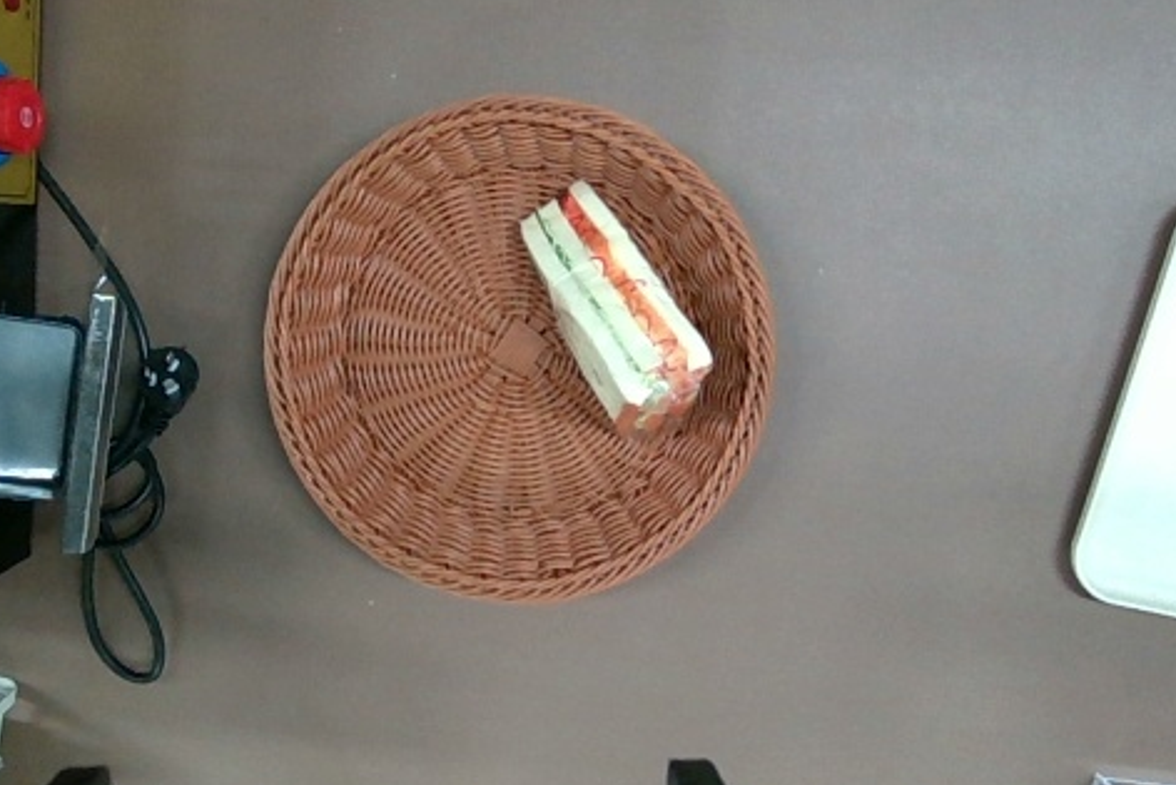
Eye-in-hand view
the round reddish-brown wicker basket, width
Answer in cm. A rough figure will do. Digits only. 29
Report the depth value at the sandwich. Answer in cm. A rough figure will do. Digits only. 50
depth from camera for the round reddish-brown wicker basket
Answer in cm. A rough figure will do. Digits only. 59
